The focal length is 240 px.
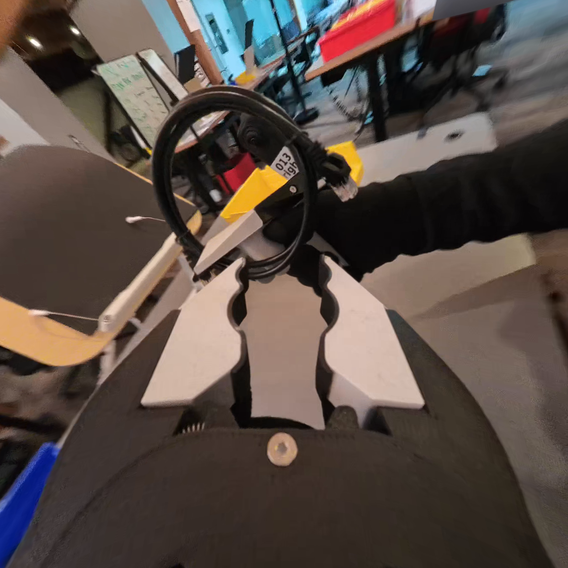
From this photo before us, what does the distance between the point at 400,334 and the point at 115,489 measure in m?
0.083

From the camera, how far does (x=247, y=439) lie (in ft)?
0.166

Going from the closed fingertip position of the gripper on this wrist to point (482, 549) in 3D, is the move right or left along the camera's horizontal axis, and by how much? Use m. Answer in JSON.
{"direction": "right", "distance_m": 0.031}

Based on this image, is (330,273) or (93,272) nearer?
(330,273)

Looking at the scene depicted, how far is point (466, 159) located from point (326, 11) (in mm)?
7019

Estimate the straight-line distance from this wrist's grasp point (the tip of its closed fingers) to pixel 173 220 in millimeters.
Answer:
89

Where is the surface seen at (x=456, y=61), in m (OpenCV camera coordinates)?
(1.310, -1.687, 1.806)

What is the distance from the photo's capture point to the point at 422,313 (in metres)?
0.331

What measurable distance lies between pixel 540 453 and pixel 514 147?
0.283m

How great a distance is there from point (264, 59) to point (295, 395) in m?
6.030

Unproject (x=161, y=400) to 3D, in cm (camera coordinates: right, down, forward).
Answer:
(-3.2, 3.0, 6.2)

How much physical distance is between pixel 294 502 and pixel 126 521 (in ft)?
0.094

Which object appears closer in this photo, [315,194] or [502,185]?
[315,194]

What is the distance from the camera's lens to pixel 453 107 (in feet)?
6.594

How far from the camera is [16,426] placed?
4.489ft

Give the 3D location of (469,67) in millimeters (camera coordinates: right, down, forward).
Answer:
(1640, -1923, 2111)

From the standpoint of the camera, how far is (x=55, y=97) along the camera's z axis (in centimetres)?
493.6

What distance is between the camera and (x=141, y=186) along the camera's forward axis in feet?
1.502

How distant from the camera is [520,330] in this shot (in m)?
0.272

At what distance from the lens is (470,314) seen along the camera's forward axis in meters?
0.305

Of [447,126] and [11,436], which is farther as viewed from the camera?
[11,436]

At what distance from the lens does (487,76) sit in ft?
6.620

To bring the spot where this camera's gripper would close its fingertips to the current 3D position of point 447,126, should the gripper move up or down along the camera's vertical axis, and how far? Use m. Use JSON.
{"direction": "up", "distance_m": 0.382}

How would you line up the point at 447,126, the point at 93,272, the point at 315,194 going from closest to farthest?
the point at 315,194
the point at 93,272
the point at 447,126

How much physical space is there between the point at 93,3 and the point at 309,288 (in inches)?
316.23

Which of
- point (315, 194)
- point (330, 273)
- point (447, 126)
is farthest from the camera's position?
point (447, 126)

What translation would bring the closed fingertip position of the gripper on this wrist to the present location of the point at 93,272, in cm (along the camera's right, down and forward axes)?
(-29.3, -0.2, 21.5)
